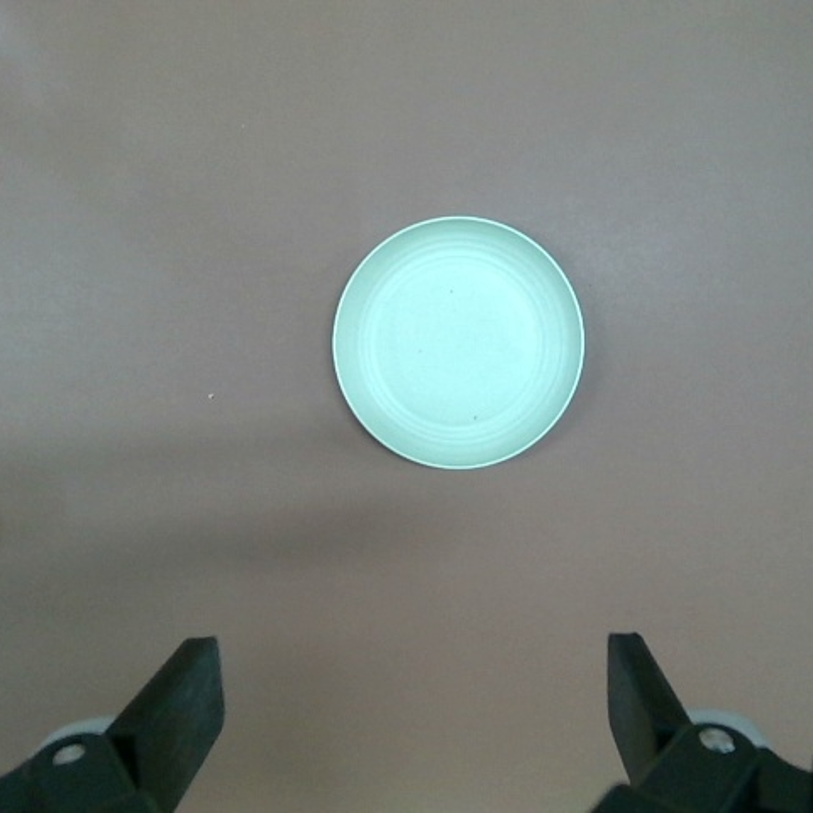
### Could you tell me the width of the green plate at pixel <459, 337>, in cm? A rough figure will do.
around 23 cm

